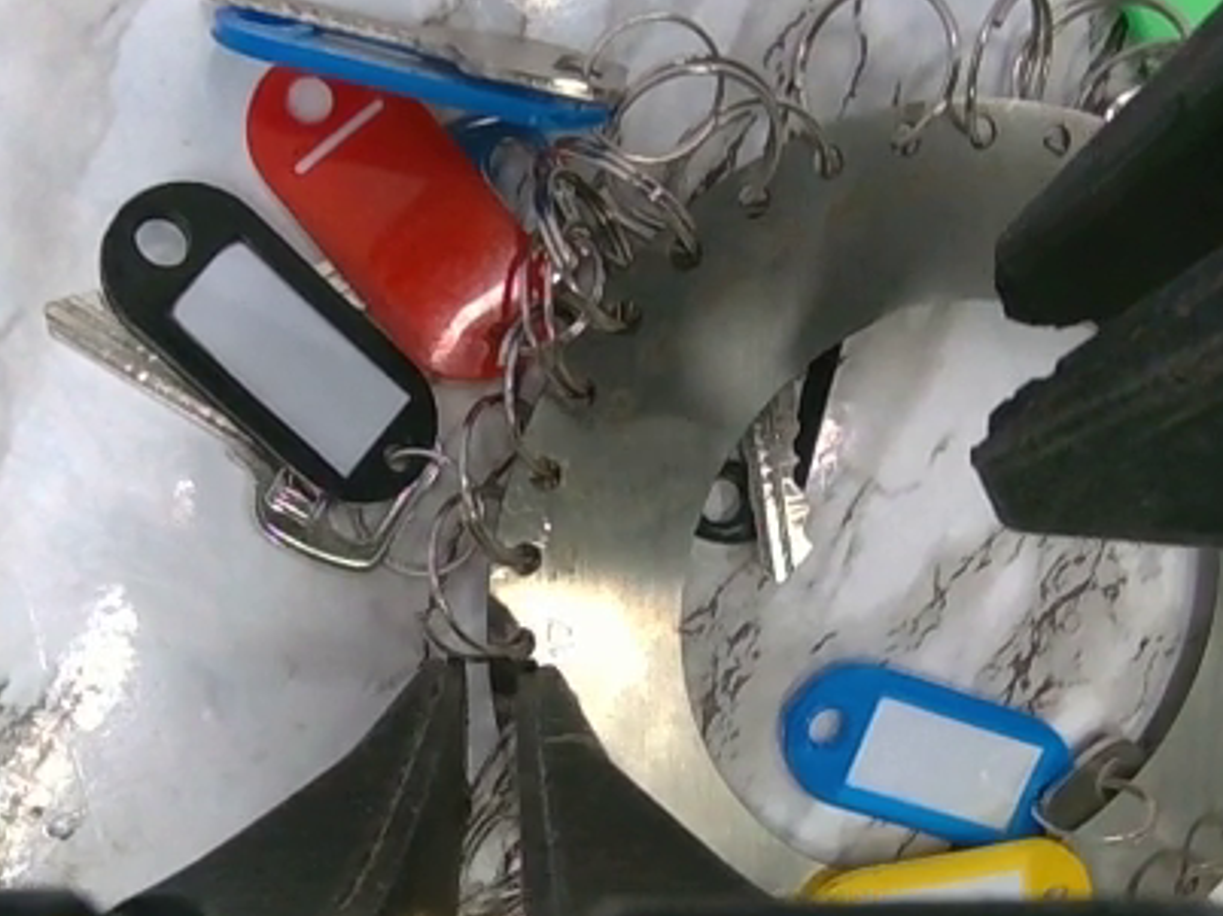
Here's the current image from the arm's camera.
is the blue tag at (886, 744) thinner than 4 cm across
yes

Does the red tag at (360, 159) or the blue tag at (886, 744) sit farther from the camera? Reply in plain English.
The blue tag is deeper.

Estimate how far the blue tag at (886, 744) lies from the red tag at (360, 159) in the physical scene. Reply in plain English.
About 11.2 cm, straight-line.

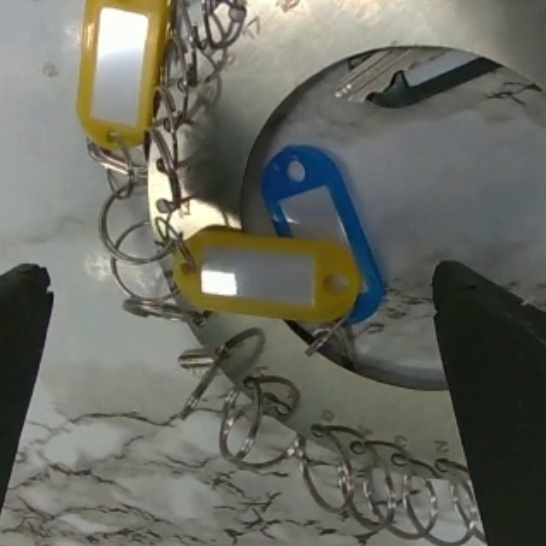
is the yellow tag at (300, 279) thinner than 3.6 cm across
yes

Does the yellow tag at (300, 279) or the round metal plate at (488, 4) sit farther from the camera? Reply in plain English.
The yellow tag is deeper.

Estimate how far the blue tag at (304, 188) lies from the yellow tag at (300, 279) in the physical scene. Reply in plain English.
About 2.3 cm, straight-line.

